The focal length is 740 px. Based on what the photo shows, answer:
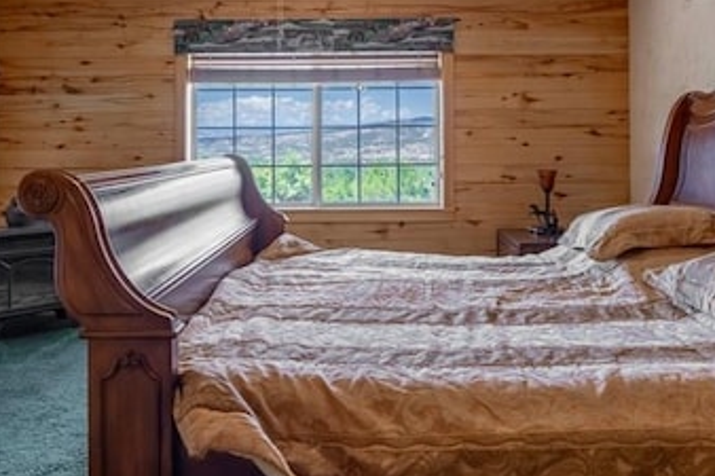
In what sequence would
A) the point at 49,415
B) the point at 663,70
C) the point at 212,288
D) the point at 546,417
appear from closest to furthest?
the point at 546,417
the point at 212,288
the point at 49,415
the point at 663,70

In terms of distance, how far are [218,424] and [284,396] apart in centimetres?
15

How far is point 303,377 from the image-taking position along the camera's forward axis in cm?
160

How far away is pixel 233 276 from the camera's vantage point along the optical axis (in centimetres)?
262

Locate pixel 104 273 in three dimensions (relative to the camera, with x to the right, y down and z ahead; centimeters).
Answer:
(-52, 7, 151)

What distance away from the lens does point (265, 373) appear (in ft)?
5.28

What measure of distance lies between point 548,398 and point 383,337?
0.48m

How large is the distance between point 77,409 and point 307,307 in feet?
5.15

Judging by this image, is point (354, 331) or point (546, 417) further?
point (354, 331)

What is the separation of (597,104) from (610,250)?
2.33 m

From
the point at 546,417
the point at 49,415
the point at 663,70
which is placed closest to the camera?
the point at 546,417

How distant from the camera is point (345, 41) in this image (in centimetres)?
480

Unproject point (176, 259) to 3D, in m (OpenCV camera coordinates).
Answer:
(-0.54, 0.06, 2.18)

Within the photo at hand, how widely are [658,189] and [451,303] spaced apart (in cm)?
184

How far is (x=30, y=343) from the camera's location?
4.26 meters

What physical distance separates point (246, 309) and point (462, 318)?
62cm

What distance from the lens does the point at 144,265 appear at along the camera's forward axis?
1892 millimetres

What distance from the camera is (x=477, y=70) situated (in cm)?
486

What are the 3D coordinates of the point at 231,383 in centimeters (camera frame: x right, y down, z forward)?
(-27, 30, 158)

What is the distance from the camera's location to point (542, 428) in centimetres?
157

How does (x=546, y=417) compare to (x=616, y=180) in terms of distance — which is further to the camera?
(x=616, y=180)

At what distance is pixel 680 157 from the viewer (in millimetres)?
3674
